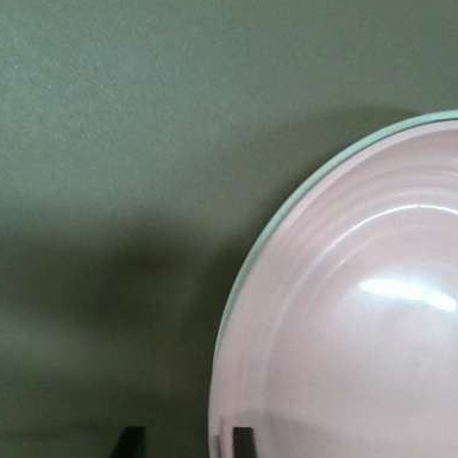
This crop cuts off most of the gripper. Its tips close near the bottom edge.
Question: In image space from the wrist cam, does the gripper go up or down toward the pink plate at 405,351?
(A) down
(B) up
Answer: (B)

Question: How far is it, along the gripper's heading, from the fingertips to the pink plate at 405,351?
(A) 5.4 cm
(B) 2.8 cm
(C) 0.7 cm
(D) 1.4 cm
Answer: (B)

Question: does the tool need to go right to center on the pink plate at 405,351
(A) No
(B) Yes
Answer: (B)

